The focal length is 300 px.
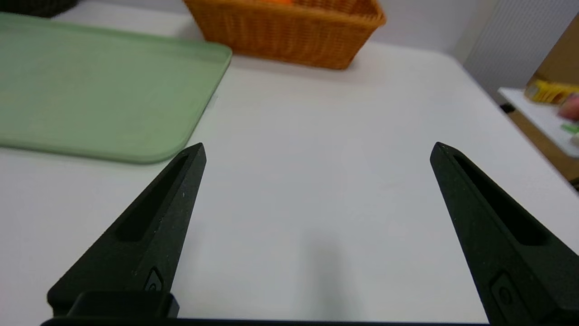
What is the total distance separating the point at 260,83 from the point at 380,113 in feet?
0.534

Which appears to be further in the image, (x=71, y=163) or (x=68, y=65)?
(x=68, y=65)

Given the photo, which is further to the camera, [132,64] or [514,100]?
[514,100]

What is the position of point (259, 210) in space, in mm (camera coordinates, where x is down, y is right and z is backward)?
(34, -25, -230)

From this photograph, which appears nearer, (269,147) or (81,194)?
(81,194)

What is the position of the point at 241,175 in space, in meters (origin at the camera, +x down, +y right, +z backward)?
(0.007, -0.044, -0.256)

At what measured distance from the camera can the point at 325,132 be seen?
12.90 inches

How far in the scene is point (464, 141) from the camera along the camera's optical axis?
35.6 centimetres

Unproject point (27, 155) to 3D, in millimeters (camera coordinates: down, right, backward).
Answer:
(-10, -215, -238)

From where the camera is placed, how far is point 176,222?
94 millimetres

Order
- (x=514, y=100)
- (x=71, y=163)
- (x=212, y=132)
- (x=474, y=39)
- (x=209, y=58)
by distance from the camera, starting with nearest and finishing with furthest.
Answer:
(x=71, y=163)
(x=212, y=132)
(x=209, y=58)
(x=474, y=39)
(x=514, y=100)

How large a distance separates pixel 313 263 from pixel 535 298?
0.145m

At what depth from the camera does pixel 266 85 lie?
39.3cm

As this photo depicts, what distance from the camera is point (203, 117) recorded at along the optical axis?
1.041 feet

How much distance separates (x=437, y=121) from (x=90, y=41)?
1.570 feet

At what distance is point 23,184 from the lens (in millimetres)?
217

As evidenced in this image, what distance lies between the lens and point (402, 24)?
1.844 ft

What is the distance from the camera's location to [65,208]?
0.206 meters

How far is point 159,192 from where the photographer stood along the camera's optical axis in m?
0.094

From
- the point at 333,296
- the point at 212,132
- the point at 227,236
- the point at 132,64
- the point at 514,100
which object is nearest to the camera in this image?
the point at 333,296

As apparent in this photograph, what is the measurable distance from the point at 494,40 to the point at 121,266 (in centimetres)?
115.1

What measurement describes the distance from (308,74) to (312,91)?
0.050 m

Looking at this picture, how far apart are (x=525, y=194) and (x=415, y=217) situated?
13.6 cm
